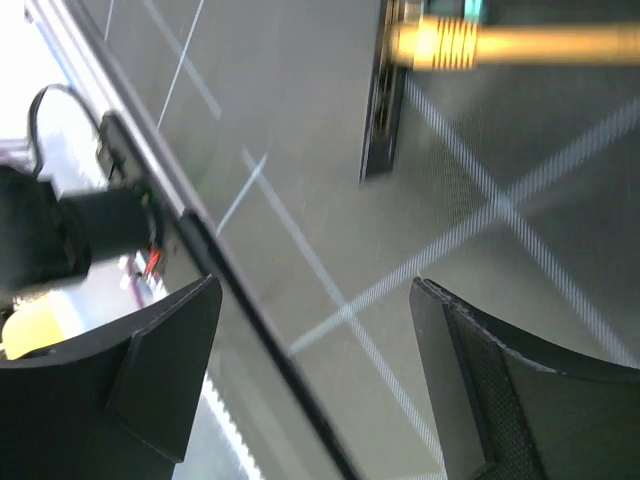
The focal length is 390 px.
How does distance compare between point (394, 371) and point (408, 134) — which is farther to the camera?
point (394, 371)

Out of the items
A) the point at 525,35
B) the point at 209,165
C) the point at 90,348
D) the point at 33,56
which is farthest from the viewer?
the point at 33,56

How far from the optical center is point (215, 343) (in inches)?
13.53

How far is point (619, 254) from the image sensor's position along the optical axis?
134 millimetres

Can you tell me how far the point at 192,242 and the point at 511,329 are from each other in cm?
27.4

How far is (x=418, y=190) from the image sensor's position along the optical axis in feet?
0.587

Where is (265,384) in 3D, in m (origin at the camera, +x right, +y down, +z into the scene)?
(-0.044, 0.113, 0.305)

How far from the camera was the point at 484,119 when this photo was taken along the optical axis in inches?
5.97

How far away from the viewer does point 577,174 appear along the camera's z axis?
136 millimetres

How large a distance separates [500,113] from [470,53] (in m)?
0.026

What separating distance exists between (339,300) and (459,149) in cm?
11.2

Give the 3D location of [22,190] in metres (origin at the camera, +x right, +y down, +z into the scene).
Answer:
(-0.201, -0.033, 0.261)

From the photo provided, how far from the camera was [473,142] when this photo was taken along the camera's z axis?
0.157 meters

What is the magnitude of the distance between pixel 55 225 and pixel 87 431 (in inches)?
10.05

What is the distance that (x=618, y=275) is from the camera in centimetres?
13.5

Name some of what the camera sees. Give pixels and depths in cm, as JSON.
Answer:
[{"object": "yellow plug", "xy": [440, 41], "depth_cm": 13.9}]

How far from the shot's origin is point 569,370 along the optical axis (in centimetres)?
6.2

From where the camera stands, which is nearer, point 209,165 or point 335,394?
point 335,394
